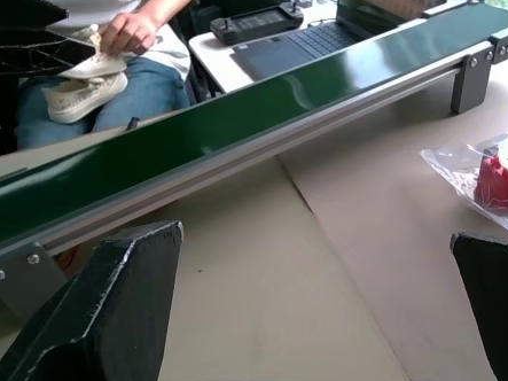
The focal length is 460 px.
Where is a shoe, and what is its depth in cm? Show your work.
Position in the image: (71, 100)
Edge pixels: (48, 108), (127, 84)
Apparent size = √((127 - 48)² + (108 - 84)²) = 83 px
Actual size ≈ 14.9 cm
Depth = focal length × actual size / apparent size = 460 × 14.9 / 83 = 82.6 cm
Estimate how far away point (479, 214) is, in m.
0.370
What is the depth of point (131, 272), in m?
0.071
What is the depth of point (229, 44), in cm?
86.6
